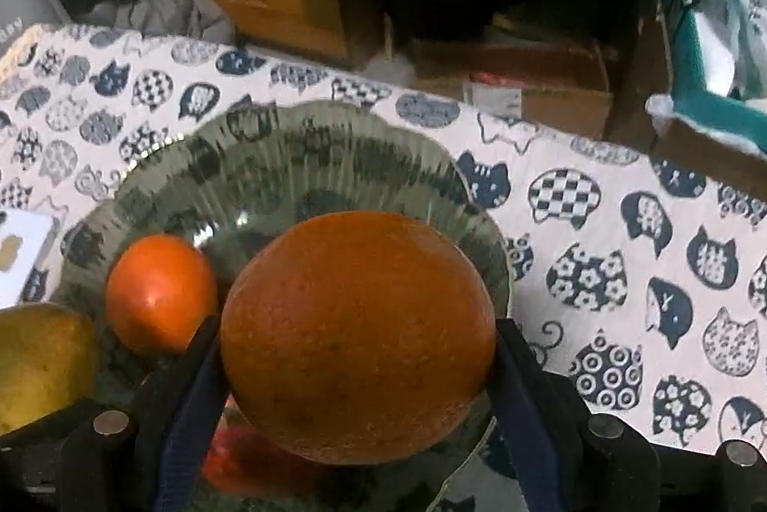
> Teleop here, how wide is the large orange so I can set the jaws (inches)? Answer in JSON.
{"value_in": 2.3}
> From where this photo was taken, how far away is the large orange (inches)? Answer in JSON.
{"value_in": 3.5}
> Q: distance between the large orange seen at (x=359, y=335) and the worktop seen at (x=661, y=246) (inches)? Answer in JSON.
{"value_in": 8.5}
